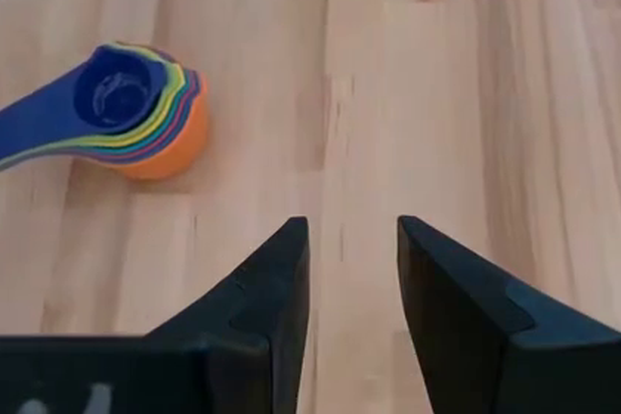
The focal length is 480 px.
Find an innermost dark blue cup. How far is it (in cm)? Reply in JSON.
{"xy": [114, 82], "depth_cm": 29.9}
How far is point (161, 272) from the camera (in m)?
0.323
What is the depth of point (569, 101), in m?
0.345
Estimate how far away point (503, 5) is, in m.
0.372
